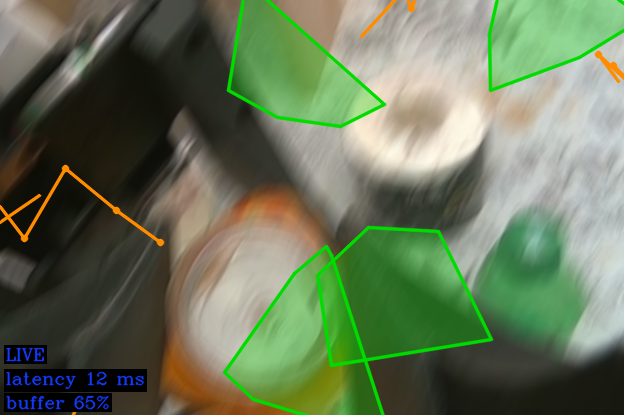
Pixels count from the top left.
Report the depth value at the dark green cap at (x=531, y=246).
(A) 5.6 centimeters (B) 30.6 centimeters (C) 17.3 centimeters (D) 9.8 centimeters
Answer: B
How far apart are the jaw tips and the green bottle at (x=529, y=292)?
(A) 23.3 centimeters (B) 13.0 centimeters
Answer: A
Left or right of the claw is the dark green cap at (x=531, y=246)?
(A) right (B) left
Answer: A
